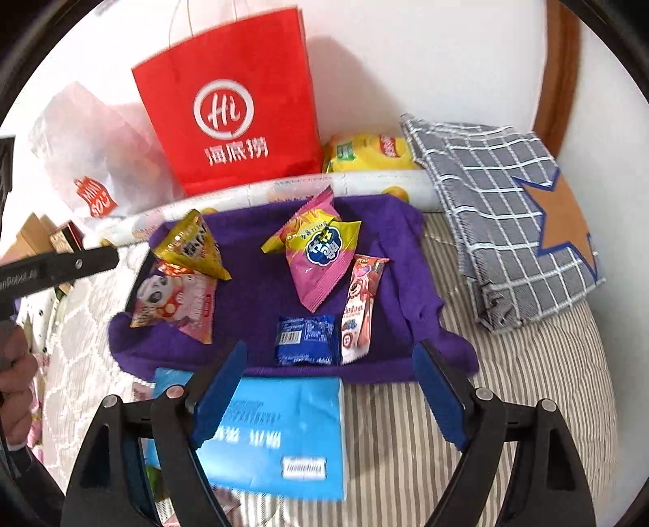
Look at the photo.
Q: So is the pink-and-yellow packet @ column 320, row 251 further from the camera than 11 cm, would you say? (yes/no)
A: yes
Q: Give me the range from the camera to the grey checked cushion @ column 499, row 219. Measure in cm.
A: 24.8 cm
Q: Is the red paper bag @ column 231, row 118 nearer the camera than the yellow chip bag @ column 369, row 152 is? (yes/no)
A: yes
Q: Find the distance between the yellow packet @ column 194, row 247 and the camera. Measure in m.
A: 0.235 m
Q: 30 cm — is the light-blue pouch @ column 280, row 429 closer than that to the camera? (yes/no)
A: yes
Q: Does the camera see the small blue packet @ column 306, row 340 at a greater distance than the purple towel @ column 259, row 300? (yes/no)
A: no
